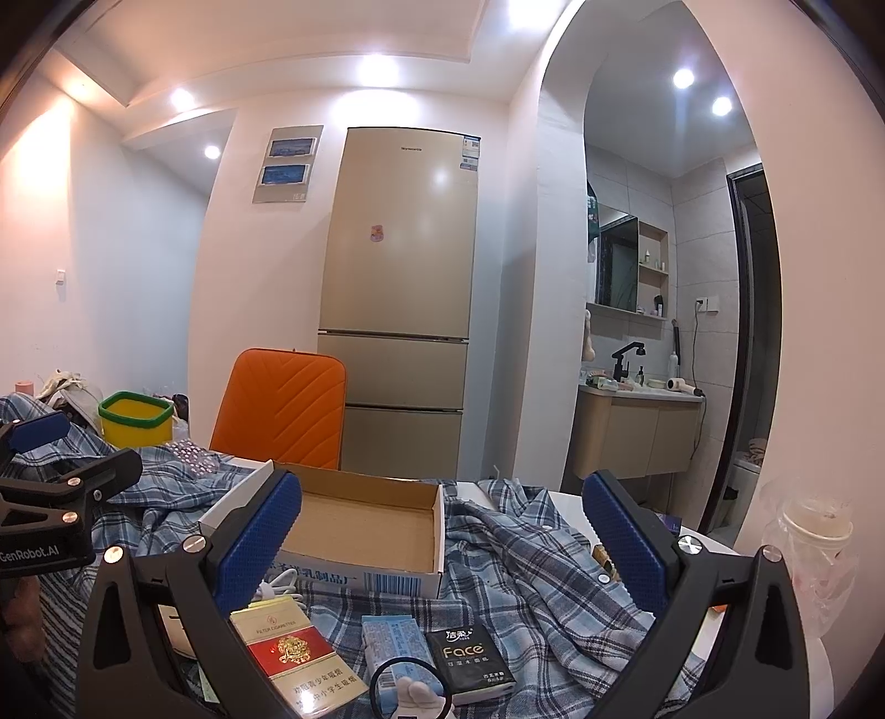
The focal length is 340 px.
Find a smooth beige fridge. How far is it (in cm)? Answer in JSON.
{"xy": [394, 310], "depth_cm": 112.4}
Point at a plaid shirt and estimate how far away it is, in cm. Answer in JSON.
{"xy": [563, 630], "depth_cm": 20.4}
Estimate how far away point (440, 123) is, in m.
1.537
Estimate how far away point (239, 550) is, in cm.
6.4
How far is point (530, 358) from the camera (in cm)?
127.5
